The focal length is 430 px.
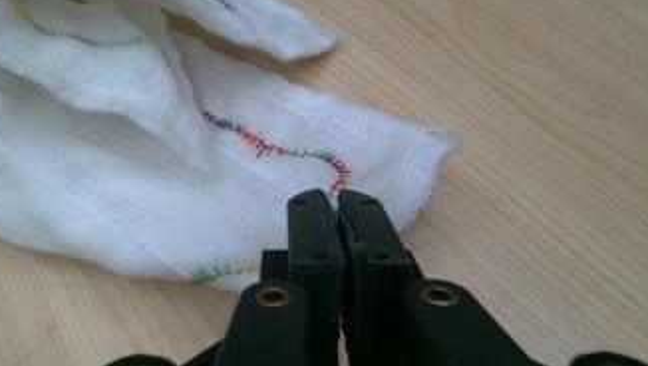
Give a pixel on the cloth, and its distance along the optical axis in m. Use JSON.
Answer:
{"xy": [24, 156], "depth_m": 0.110}

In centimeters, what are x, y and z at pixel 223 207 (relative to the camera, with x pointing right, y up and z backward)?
(-2.7, -0.7, -11.2)

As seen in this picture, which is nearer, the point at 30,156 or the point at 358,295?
the point at 358,295

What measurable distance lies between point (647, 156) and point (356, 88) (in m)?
0.11

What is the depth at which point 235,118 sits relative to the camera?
0.464 ft

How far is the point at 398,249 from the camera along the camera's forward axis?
0.258ft

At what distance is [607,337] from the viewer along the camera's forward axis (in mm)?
127

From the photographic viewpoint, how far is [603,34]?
0.630 ft

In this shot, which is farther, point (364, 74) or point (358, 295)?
point (364, 74)

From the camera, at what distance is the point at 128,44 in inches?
4.37

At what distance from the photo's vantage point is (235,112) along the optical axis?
0.469ft

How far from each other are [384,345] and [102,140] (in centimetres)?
9.0

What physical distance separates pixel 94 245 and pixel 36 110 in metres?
0.05

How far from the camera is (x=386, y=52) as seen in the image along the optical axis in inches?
7.10

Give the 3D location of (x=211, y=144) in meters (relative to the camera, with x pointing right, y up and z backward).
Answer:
(-0.034, 0.012, -0.130)

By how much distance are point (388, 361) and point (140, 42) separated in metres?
0.10

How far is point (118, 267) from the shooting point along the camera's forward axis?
9.8 centimetres

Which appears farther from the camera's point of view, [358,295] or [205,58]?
[205,58]
